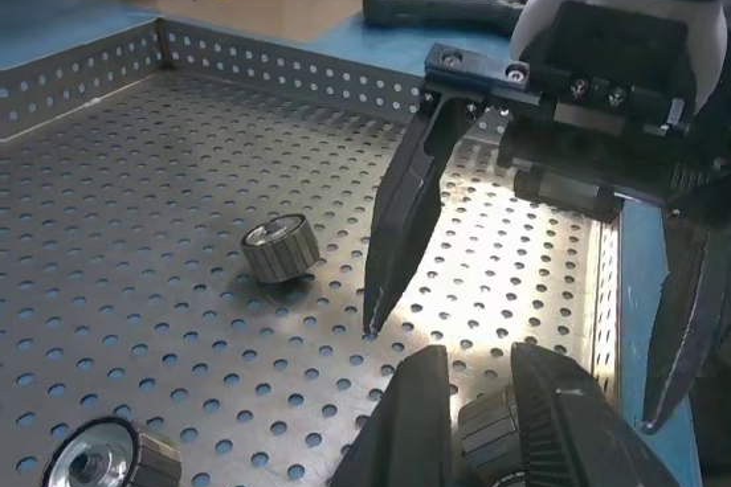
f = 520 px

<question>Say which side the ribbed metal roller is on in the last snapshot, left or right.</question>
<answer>left</answer>
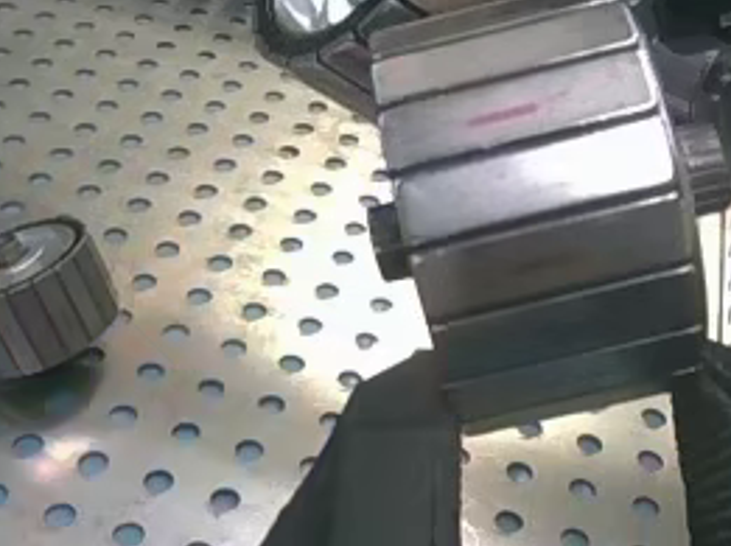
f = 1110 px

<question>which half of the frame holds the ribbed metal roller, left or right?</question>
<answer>right</answer>
